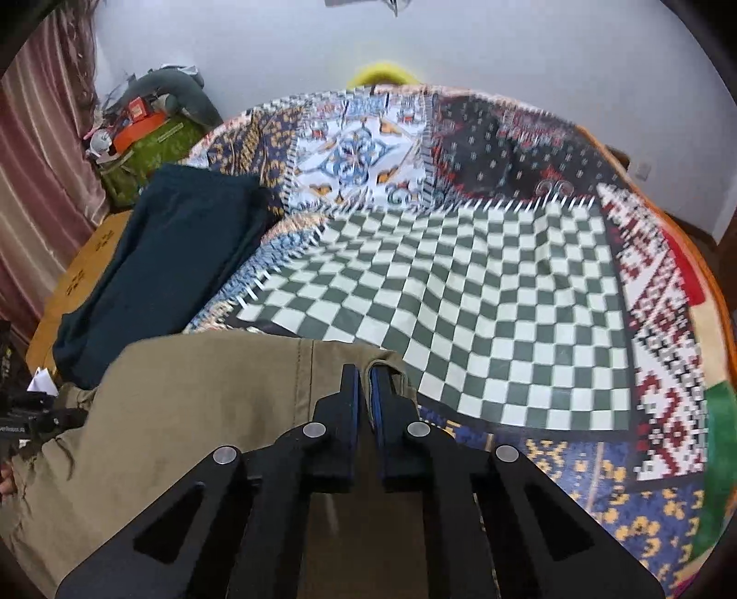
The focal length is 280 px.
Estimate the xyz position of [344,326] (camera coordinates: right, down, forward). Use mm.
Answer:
(-9, 12, 156)

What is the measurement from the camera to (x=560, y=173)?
20.8 cm

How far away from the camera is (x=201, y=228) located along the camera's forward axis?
266mm

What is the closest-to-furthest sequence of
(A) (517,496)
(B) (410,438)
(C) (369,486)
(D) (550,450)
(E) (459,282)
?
(A) (517,496) < (B) (410,438) < (C) (369,486) < (D) (550,450) < (E) (459,282)

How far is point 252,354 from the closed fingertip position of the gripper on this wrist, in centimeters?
5.5

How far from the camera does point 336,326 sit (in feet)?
0.509

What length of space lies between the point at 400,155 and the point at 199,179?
249mm

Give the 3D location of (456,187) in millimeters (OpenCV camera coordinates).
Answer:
(99, -121, 265)

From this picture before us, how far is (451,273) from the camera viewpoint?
0.693 ft

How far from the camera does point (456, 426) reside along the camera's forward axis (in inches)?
5.78

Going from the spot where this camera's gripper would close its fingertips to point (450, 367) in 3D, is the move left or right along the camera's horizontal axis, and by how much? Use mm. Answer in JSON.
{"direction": "right", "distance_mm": 54}

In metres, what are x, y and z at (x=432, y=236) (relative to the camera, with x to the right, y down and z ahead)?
(0.063, -0.060, 0.239)

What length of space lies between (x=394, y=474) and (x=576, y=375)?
14.9 cm

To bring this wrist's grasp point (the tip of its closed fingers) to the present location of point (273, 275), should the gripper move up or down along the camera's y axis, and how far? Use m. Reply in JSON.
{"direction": "up", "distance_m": 0.057}

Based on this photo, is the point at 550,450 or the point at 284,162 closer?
the point at 550,450

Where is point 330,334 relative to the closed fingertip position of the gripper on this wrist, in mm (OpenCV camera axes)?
(-18, -21, 23)

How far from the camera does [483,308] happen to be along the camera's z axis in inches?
7.63

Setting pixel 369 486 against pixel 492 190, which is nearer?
pixel 369 486

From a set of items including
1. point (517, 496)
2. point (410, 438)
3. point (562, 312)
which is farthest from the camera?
point (562, 312)

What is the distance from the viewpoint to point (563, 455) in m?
0.116

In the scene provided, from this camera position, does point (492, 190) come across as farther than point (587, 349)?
Yes

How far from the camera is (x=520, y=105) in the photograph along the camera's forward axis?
0.308 m

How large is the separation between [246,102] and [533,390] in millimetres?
1541

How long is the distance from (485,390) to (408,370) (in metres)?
0.056

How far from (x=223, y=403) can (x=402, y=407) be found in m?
0.080

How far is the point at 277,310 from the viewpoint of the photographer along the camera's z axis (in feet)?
0.518

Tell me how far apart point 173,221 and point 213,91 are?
4.410 feet
